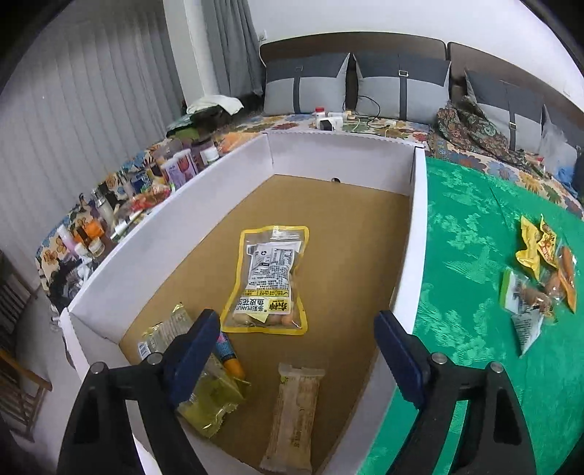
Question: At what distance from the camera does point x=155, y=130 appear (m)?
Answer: 2.177

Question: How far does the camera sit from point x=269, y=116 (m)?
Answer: 1.281

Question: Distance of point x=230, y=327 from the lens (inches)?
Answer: 9.0

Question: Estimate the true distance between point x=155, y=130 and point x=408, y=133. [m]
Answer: 2.862

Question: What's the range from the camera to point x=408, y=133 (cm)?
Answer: 80.0

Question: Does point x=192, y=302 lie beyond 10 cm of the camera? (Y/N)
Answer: Y

